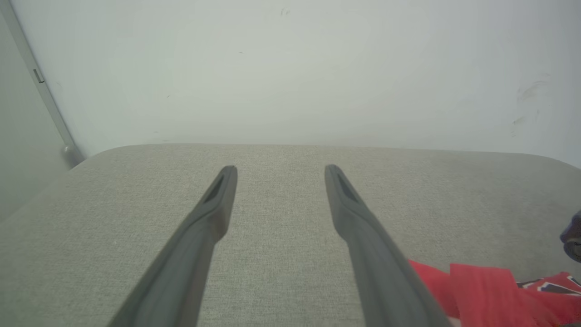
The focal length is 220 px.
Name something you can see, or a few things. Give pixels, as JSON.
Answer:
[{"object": "garment", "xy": [481, 286]}]

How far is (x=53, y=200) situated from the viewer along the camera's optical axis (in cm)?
31.3

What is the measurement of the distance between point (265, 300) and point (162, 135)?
638 millimetres

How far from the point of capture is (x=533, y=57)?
1.865ft

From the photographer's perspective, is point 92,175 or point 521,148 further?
point 521,148

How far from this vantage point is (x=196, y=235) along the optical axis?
0.068 meters

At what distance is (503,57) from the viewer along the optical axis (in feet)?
1.872

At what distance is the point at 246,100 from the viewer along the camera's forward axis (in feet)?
2.047

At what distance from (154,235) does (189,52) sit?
1.563ft

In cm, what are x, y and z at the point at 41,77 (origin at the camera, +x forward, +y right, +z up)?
(57.7, -68.1, 21.4)

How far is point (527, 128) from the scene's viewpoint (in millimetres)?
677

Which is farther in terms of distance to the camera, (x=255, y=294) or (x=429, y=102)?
(x=429, y=102)

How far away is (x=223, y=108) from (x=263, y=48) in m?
0.199

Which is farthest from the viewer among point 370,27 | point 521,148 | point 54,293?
point 521,148

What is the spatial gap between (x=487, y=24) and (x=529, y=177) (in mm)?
398

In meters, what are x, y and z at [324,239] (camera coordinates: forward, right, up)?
(0.261, 0.042, -0.099)

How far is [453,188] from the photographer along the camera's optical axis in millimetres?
352

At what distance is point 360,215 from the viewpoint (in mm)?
75
